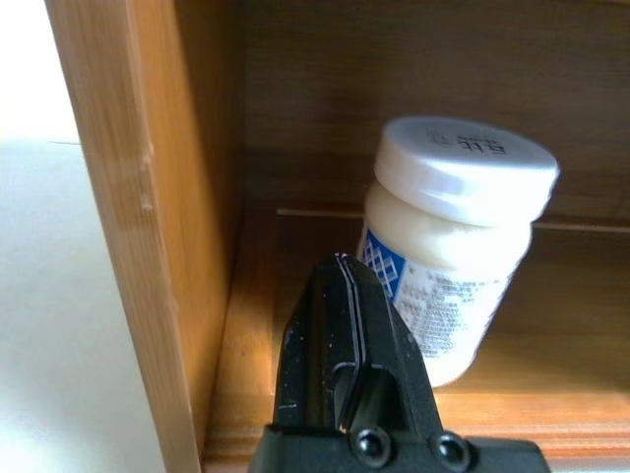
the point at (260, 366) depth (from camera) (m) ... 0.16
Euclidean distance the point at (268, 302) to the point at (431, 262) (m) ... 0.09
measured depth of the point at (456, 359) (m) ... 0.15
camera-nearest of the point at (505, 151) and the point at (268, 302) ... point at (505, 151)
the point at (431, 262) z-depth (m) ... 0.12
